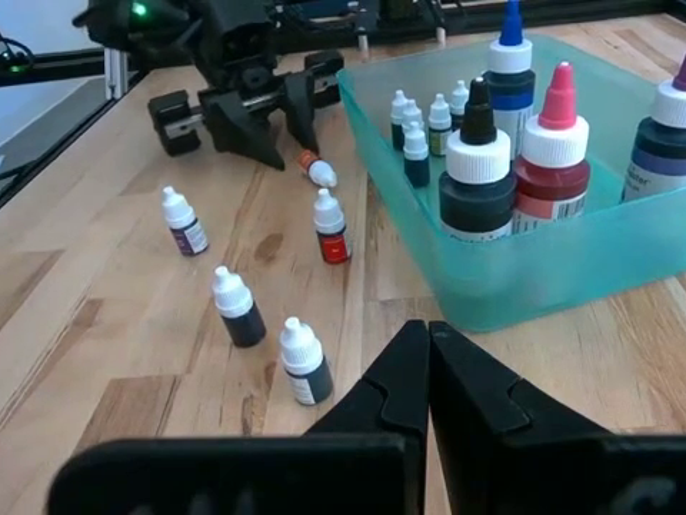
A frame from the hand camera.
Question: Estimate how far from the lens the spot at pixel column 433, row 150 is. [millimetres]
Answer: roughly 379 millimetres

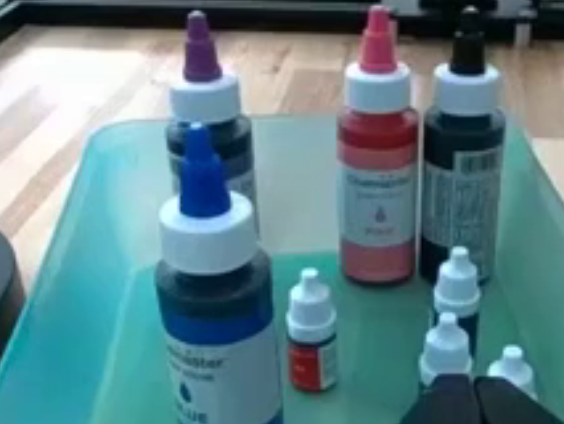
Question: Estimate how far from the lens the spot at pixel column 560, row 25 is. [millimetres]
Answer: roughly 691 millimetres

